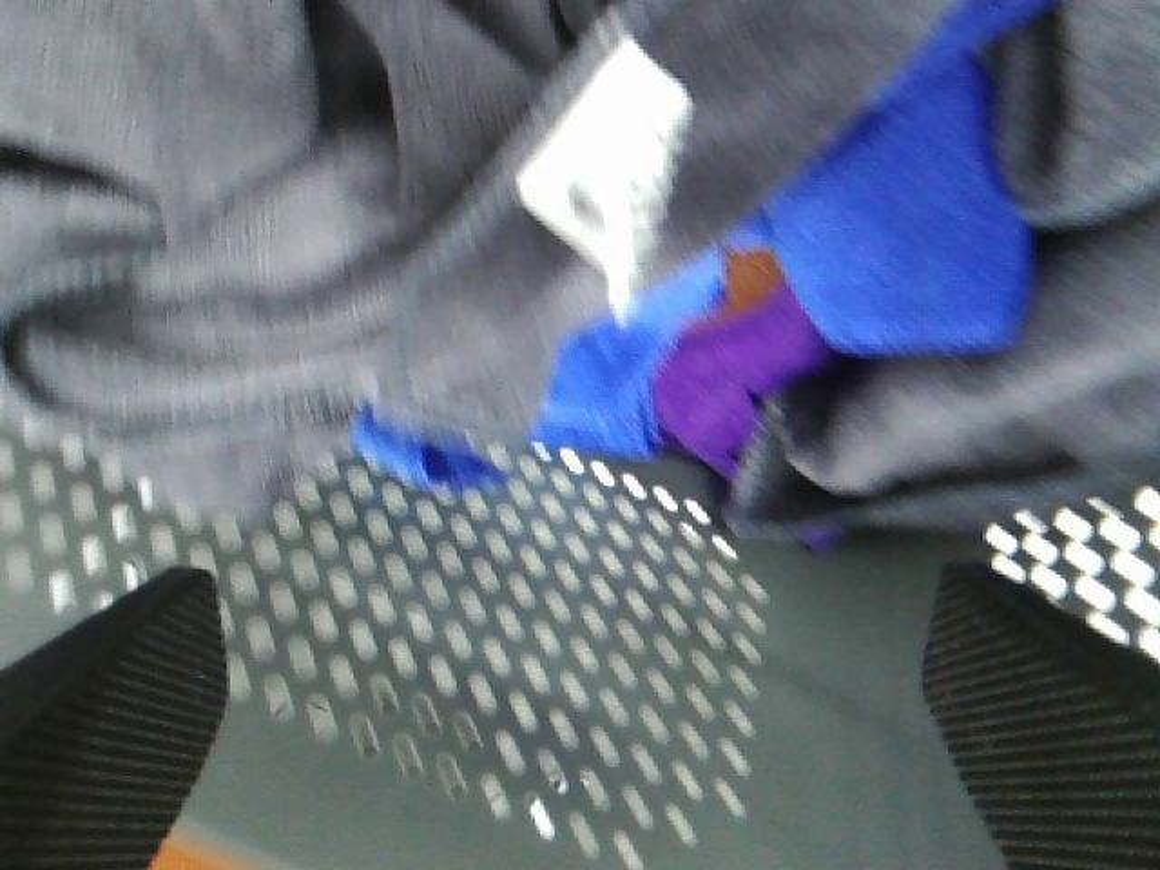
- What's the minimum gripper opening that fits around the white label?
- Around 1.0 inches
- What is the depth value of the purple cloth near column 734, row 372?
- Around 9.9 inches
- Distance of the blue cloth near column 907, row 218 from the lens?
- Around 6.8 inches
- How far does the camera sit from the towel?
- Around 6.7 inches
